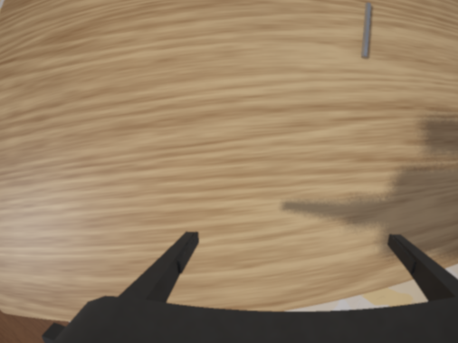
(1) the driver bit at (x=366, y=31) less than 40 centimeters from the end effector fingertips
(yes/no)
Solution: Yes
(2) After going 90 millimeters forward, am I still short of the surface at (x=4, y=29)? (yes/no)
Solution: No
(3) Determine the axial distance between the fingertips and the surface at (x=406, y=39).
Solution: 11.1 centimeters
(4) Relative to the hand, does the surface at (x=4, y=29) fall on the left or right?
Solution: Left
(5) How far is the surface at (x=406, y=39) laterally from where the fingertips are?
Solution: Right 10.0 centimeters
